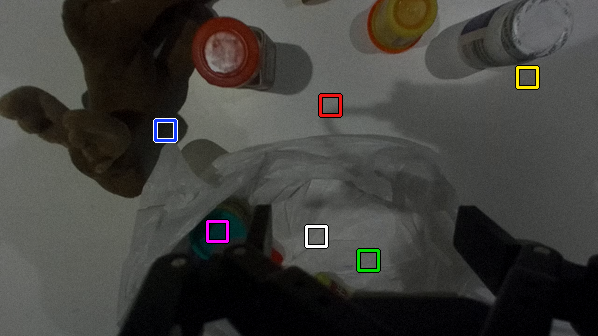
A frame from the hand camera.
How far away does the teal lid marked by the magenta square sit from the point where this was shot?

306mm

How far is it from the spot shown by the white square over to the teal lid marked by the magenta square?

104mm

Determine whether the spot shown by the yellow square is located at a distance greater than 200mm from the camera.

yes

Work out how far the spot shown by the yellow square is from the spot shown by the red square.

181mm

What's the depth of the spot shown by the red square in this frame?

327mm

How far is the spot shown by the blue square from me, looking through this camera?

339mm

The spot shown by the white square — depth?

356mm

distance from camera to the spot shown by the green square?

358mm

